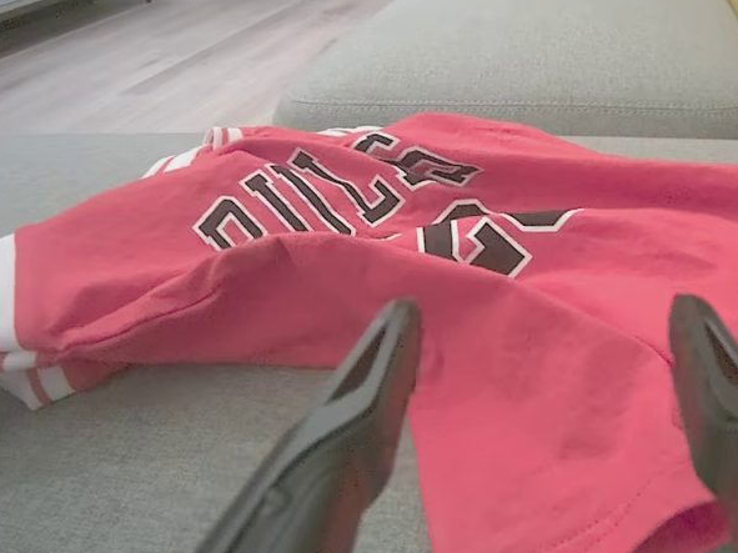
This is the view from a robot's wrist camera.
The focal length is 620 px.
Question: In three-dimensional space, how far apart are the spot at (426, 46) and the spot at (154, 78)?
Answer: 1.555 m.

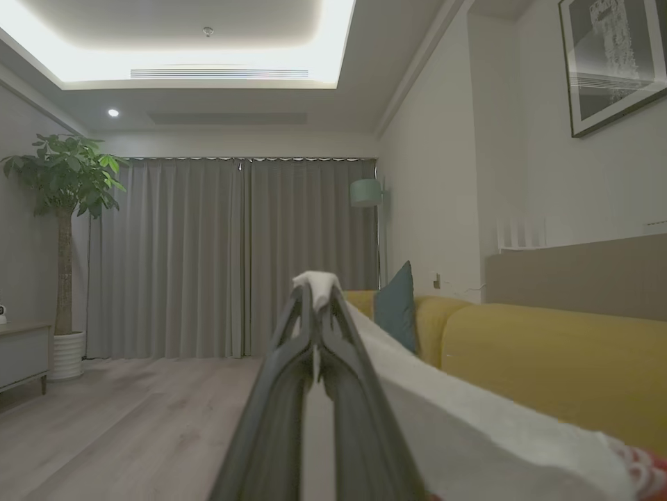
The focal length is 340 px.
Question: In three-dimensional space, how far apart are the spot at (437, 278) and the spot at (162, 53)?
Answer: 2.686 m.

